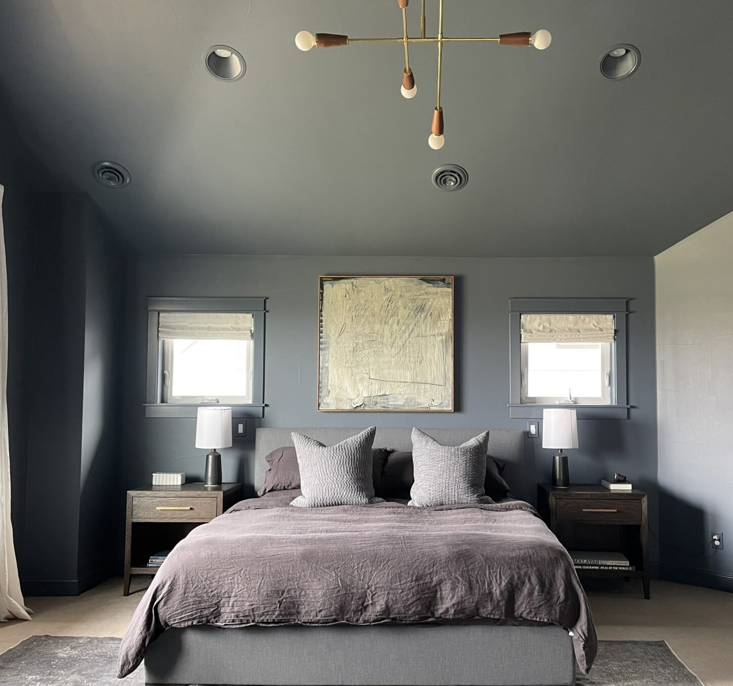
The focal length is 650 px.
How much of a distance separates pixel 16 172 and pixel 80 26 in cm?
121

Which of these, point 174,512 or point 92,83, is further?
point 174,512

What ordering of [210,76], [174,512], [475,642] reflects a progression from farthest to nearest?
[174,512], [210,76], [475,642]

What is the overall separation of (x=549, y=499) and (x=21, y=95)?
400 centimetres

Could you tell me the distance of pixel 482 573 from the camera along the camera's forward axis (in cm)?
277

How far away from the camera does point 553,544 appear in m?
2.93

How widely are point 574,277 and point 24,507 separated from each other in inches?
162

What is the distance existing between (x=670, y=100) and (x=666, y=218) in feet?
3.53

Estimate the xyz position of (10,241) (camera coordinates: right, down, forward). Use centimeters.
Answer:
(-220, -63, 401)

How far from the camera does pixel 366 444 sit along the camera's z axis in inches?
160

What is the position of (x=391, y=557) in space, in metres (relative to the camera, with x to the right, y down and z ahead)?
(0.11, 0.93, 2.82)

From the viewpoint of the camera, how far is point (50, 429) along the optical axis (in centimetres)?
421

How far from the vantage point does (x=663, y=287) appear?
477 cm

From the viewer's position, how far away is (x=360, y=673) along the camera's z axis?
277 cm

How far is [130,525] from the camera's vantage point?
4162 millimetres

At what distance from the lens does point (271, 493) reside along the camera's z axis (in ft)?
13.9

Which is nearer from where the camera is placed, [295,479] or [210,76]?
[210,76]

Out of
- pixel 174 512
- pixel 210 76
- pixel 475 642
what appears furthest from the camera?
pixel 174 512

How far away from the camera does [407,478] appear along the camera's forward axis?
168 inches

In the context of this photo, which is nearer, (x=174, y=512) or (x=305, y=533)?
(x=305, y=533)

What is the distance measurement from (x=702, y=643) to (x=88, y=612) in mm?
3362

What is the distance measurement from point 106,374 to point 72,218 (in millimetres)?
1093

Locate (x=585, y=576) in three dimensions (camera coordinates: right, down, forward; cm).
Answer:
(141, 150, 419)
